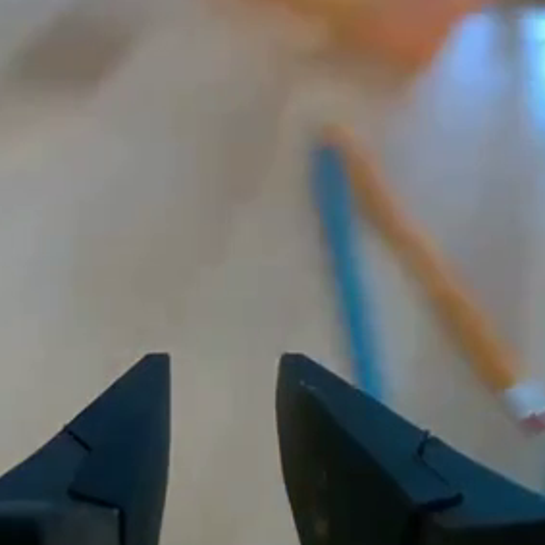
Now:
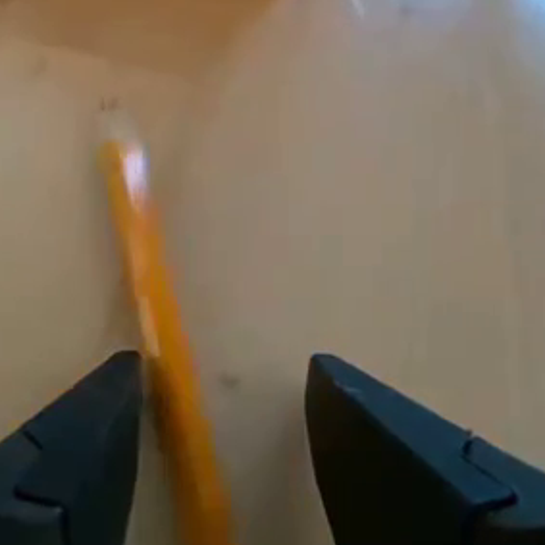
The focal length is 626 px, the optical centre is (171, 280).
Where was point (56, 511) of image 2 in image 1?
on the gripper
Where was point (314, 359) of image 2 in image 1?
on the gripper
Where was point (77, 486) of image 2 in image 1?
on the gripper
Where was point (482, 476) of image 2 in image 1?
on the gripper
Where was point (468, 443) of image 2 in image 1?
on the gripper
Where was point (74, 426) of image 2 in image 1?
on the gripper
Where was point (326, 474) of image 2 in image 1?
on the gripper
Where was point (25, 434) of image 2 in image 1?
on the gripper
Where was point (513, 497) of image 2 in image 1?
on the gripper
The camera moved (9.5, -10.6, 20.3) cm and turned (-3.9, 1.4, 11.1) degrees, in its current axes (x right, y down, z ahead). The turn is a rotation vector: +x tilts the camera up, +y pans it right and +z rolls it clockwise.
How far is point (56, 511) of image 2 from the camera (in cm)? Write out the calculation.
Match in image 1: it moves with the camera, so can't triangulate
Estimated depth ≈ 5.8 cm
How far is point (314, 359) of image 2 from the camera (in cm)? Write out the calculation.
Match in image 1: it moves with the camera, so can't triangulate
Estimated depth ≈ 10.3 cm
